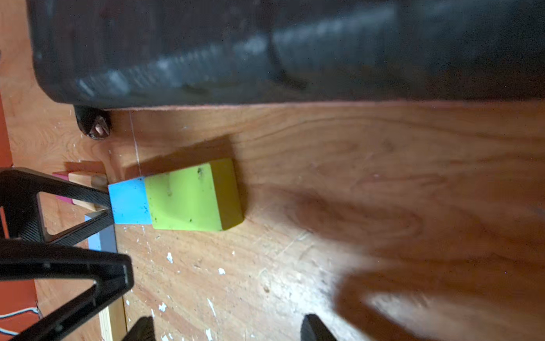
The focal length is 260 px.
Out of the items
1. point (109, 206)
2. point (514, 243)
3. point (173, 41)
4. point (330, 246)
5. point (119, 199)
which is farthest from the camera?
point (109, 206)

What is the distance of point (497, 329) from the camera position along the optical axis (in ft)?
0.26

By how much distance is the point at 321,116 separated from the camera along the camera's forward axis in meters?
0.10

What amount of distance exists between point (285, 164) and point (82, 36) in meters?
0.08

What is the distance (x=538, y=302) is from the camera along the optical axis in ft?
0.25

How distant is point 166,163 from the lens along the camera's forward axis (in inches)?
6.17

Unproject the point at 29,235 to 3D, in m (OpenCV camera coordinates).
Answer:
(-0.170, 0.043, 0.158)

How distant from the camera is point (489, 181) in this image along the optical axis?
0.254ft

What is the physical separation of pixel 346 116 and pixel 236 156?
0.05 m

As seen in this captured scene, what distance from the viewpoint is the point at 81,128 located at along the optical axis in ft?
0.58

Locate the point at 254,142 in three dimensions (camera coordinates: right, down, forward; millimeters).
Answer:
(-9, -11, 117)

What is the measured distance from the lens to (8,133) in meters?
0.49

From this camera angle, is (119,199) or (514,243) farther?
(119,199)

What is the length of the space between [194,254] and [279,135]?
90 millimetres

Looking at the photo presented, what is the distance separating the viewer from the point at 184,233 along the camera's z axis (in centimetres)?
15.6

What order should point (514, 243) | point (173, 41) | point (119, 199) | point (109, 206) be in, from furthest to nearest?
point (109, 206) → point (119, 199) → point (514, 243) → point (173, 41)

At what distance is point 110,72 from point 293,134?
0.218 feet

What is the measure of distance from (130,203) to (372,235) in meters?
0.14

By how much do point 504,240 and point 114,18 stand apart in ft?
0.38

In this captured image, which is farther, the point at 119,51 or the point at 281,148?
the point at 281,148

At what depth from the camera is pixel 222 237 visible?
137mm

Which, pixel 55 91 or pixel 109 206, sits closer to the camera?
pixel 55 91

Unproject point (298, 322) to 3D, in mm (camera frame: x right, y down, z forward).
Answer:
(11, 61, 115)
